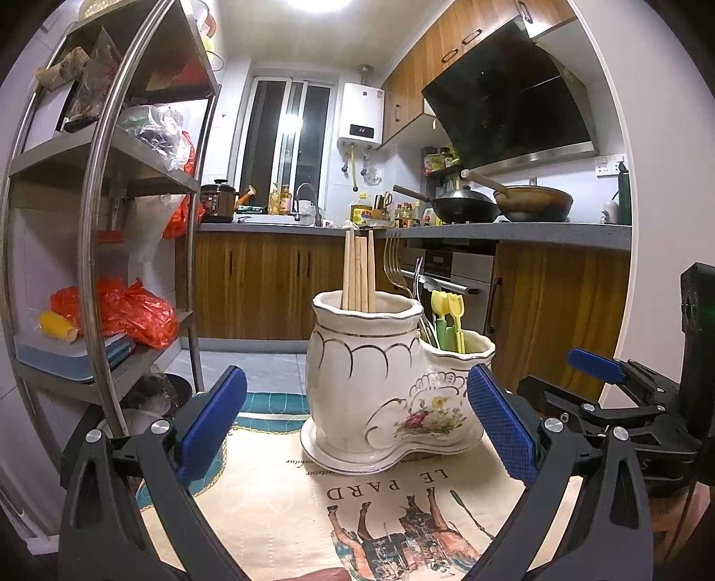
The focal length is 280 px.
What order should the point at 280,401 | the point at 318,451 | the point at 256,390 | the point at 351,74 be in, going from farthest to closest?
the point at 351,74 → the point at 256,390 → the point at 280,401 → the point at 318,451

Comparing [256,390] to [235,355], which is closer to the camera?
[256,390]

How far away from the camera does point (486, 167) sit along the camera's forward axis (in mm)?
1306

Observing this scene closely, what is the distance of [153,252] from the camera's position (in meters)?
0.903

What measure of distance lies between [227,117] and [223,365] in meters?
1.789

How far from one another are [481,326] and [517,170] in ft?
3.237

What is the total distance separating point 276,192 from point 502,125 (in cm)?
169.5

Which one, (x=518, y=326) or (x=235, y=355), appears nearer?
(x=518, y=326)

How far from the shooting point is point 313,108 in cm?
204.1

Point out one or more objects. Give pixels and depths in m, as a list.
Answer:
- cloth [277,514]: 0.151 m

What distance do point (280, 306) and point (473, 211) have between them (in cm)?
118.2

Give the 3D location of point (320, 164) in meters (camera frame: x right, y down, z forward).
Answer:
(-0.289, -1.099, 2.163)

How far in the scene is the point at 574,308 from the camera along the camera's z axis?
420 millimetres

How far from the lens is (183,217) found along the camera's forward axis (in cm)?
114.9

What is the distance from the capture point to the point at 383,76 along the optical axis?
187.9 cm

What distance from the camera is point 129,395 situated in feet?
2.223

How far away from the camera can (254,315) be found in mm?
1577

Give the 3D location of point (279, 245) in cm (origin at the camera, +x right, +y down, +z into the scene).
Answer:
(-43.1, -28.0, 154.1)
